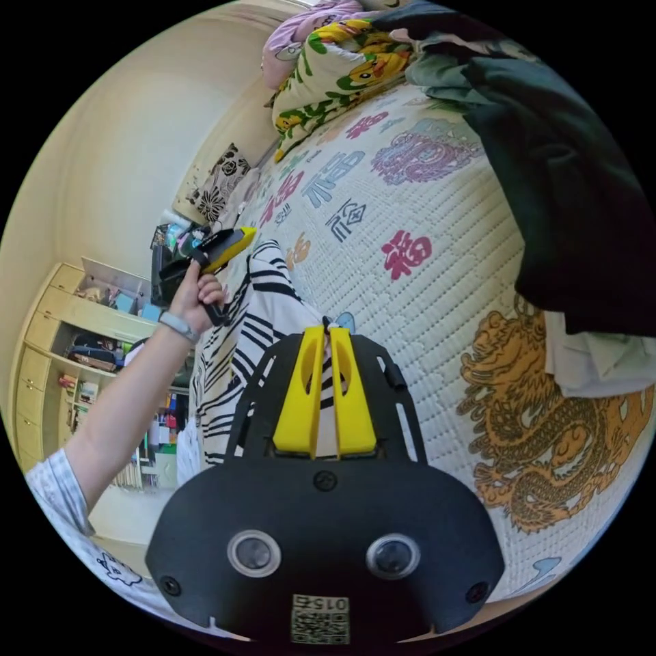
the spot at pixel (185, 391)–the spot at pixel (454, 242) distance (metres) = 2.949
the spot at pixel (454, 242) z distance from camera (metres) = 0.134
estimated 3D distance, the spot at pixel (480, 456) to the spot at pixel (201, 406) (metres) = 0.790
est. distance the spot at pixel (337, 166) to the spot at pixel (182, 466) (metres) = 1.129
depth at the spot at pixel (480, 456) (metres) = 0.088
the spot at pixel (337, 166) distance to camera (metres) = 0.316
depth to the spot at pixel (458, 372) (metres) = 0.116
